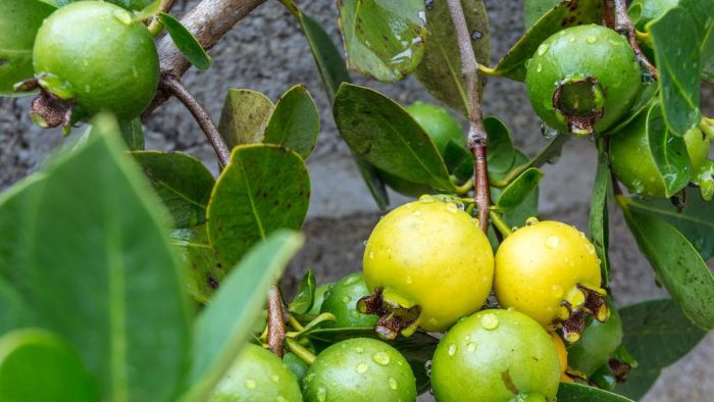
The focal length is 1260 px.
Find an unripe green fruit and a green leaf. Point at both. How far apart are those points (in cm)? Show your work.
Unripe green fruit: at (582, 80), depth: about 29.6 cm
Green leaf: at (601, 213), depth: about 32.0 cm
Difference across the image: about 3.3 cm
Depth difference = 32.0 - 29.6 = 2.4 cm
Total distance = sqrt(difference across the image^2 + depth difference^2) = sqrt(3.3^2 + 2.4^2) = 4.1 cm
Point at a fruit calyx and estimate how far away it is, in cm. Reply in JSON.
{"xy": [390, 315], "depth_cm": 28.9}
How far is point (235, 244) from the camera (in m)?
0.29
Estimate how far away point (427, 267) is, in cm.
28.2
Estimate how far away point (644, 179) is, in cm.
31.2
